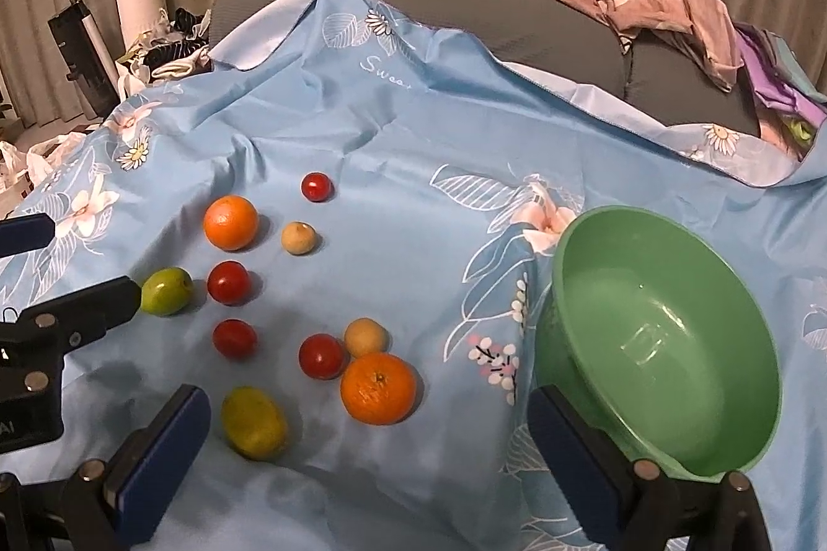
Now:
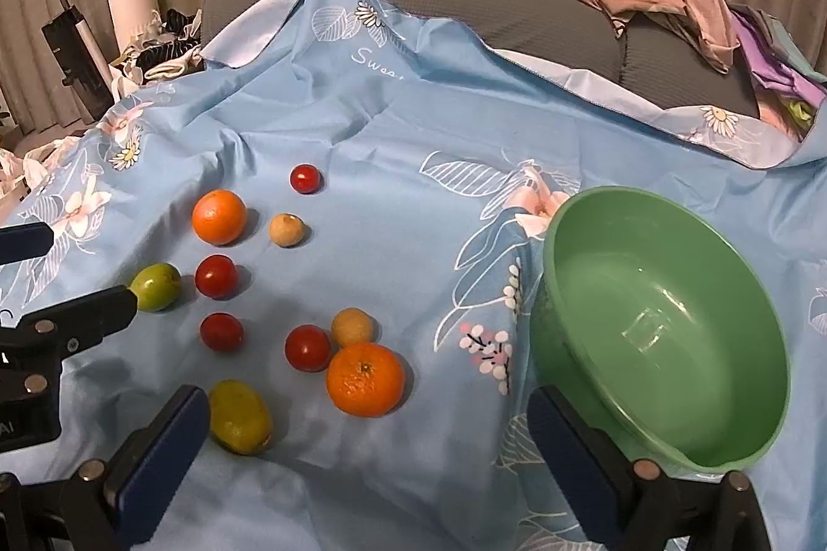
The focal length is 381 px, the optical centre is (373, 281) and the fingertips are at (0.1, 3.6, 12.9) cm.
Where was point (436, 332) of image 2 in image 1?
[445, 343]
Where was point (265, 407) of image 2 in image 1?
[280, 414]
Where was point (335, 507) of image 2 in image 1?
[353, 513]
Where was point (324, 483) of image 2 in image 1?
[341, 489]
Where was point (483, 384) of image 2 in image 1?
[491, 395]
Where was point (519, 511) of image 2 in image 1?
[522, 516]
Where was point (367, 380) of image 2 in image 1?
[382, 390]
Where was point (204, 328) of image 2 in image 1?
[216, 334]
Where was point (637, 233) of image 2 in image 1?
[639, 251]
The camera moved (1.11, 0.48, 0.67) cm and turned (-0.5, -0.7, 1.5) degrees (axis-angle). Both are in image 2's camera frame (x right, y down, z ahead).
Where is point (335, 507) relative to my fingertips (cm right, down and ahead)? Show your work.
In image 1: (353, 513)
Lens distortion: too large to triangulate
Depth ~ 14.4 cm
Right of the camera ~ -1.7 cm
Down from the camera ~ 9.9 cm
From the fingertips = (right, down, depth) - fingertips = (-1.7, 9.9, 14.4) - (0.1, 3.6, 12.9) = (-1.8, 6.3, 1.5) cm
Between the fingers? no
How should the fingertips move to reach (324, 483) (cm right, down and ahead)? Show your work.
In image 1: (341, 489)
Lens distortion: too large to triangulate
Depth ~ 16.3 cm
Right of the camera ~ -2.4 cm
Down from the camera ~ 9.7 cm
From the fingertips = (right, down, depth) - fingertips = (-2.4, 9.7, 16.3) - (0.1, 3.6, 12.9) = (-2.5, 6.1, 3.4) cm
Between the fingers? no
